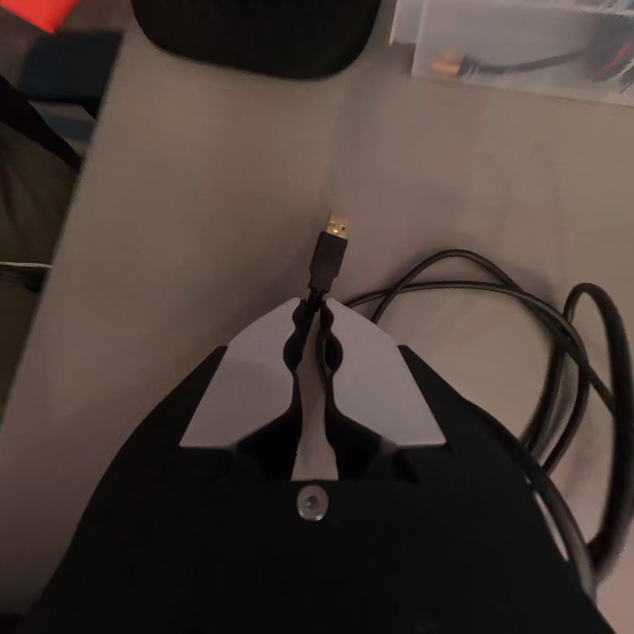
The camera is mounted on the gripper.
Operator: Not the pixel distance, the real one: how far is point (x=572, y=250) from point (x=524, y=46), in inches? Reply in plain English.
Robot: A straight line from point (x=572, y=250) to point (x=524, y=46) would be 4.9 in long.
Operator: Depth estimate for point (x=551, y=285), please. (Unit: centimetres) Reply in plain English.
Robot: Point (x=551, y=285) lies at roughly 17.2 cm from the camera.
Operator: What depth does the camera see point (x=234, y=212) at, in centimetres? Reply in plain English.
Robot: Point (x=234, y=212) sits 19.2 cm from the camera.
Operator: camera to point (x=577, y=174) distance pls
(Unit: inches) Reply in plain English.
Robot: From the lens, point (x=577, y=174) is about 7.0 in away.
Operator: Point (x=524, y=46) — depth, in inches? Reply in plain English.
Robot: The camera is separated from point (x=524, y=46) by 6.2 in.
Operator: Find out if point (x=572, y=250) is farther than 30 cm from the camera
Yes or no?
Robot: no
